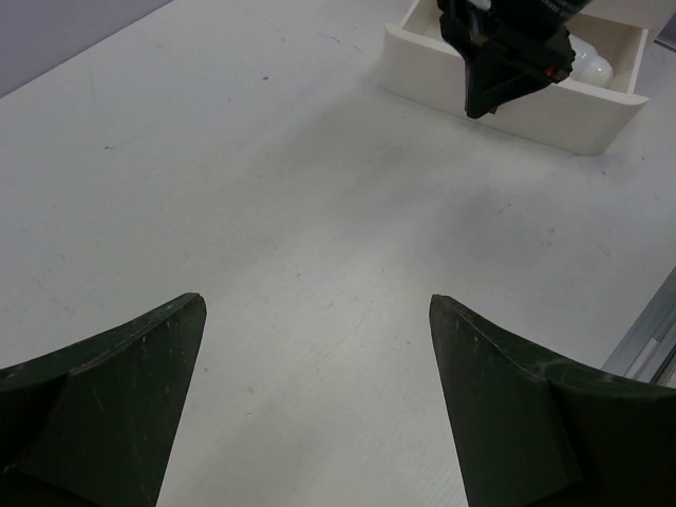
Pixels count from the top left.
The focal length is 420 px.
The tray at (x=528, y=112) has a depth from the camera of 43.5 cm.
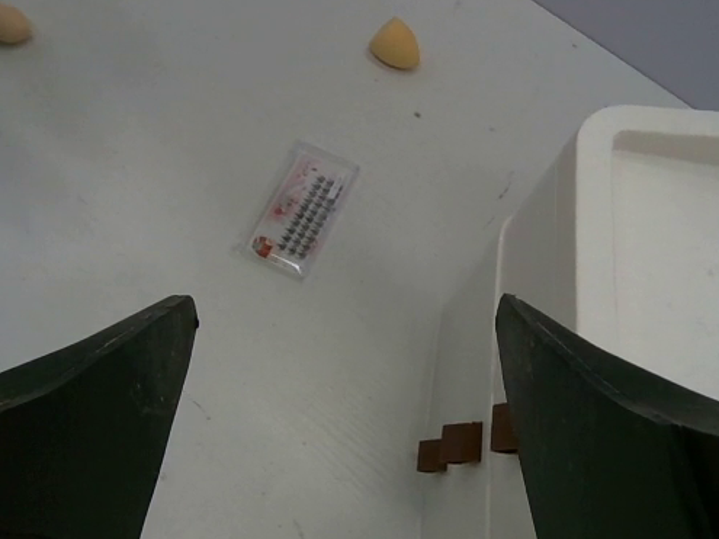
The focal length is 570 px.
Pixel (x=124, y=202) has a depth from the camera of 48.1 cm.
